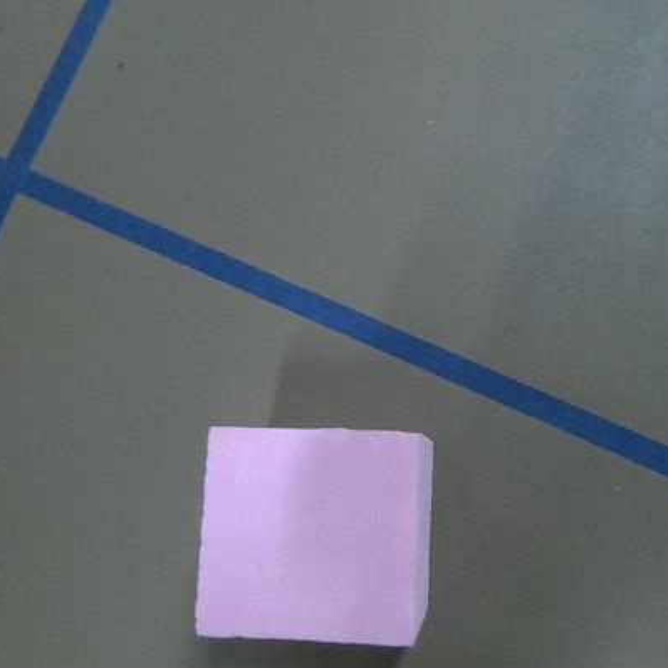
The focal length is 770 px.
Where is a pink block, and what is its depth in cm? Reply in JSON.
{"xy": [318, 516], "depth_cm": 22.1}
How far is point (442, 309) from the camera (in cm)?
28.7
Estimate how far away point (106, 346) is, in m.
0.29
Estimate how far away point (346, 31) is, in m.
0.30
